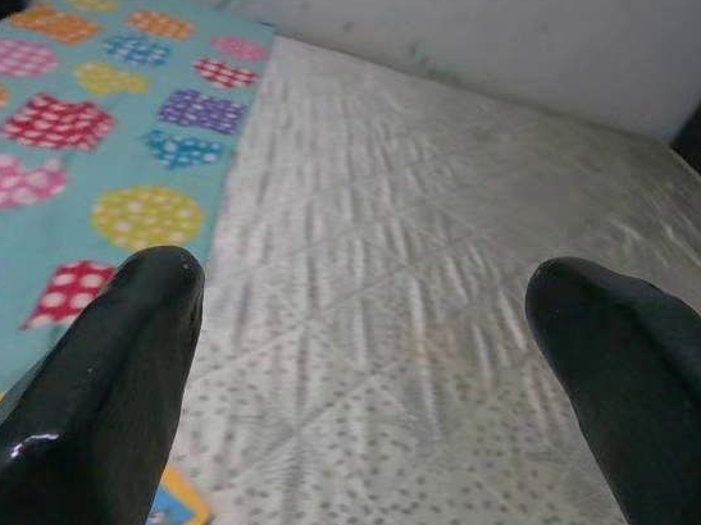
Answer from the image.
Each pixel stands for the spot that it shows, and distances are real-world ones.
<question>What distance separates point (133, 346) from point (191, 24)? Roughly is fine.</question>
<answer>1.22 meters</answer>
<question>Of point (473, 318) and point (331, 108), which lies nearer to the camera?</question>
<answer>Point (473, 318)</answer>
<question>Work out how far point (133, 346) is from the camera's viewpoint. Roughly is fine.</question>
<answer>0.07 meters</answer>
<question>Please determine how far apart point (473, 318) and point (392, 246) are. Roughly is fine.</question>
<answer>0.15 meters</answer>
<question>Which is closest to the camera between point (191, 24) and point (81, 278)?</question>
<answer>Point (81, 278)</answer>
